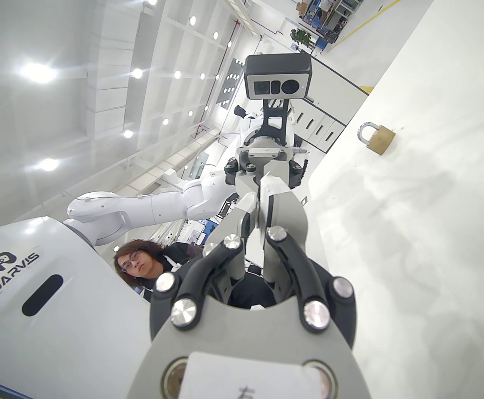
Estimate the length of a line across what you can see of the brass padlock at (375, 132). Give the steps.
True size: about 4.3 cm
Endpoints: (367, 147), (380, 125)
Size in pixels = sqrt((380 - 367)^2 + (147 - 125)^2) = 26 px
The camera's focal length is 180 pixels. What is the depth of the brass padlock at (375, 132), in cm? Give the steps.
Depth = focal length * true size / size in pixels = 180 * 4.3 / 26 = 29.8 cm
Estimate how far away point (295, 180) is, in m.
0.187
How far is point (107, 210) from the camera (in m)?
0.426
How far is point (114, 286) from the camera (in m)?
0.343
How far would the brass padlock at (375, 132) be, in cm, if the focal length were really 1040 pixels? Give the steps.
Depth = focal length * true size / size in pixels = 1040 * 4.3 / 26 = 172.0 cm
